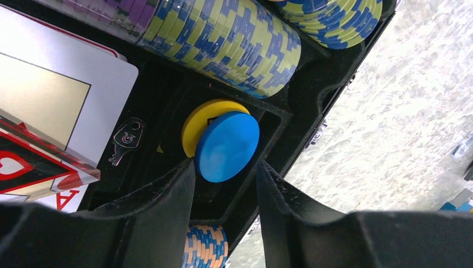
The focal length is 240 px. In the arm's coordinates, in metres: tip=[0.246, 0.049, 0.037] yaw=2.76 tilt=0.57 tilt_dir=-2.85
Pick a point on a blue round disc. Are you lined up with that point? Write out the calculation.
Blue round disc: at (228, 139)
Where the gripper would land: (224, 161)
Gap right in the image: about 0.004 m
Gap up in the image: about 0.014 m
Image right, in the arm's axes = (cos(yaw), sin(yaw)) = (cos(2.76), sin(2.76)) = (-0.928, 0.372)
Image up, in the arm's axes = (-sin(yaw), cos(yaw)) = (-0.372, -0.928)
Move = gap right * image right + gap up * image up = 0.004 * (-0.928, 0.372) + 0.014 * (-0.372, -0.928) = (-0.009, -0.012) m
New position = tip + move = (0.246, 0.049) + (-0.009, -0.012) = (0.237, 0.037) m
Length of the move = sqrt((-0.009)^2 + (-0.012)^2) = 0.015 m
Lined up (within 0.02 m)? 0.015 < 0.02, so yes
